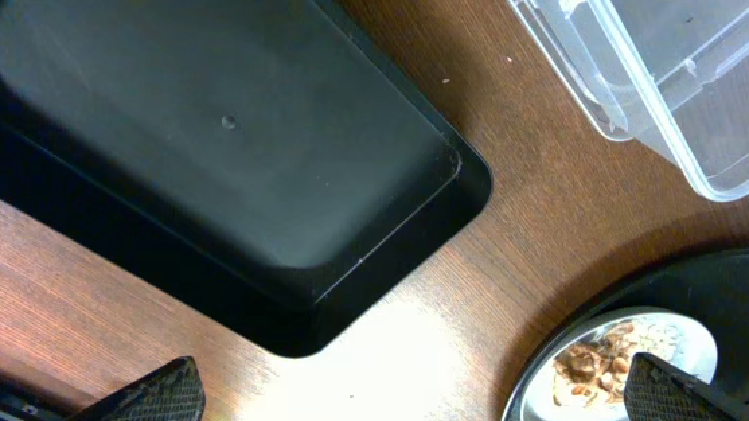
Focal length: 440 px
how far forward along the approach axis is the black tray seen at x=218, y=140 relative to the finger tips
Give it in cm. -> 18.0 centimeters
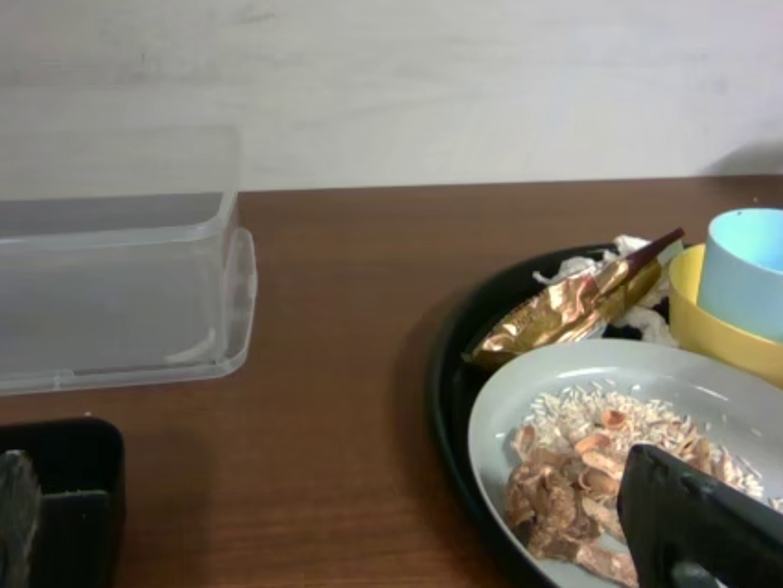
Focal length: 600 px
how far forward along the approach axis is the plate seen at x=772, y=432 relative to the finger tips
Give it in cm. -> 17.6 centimeters
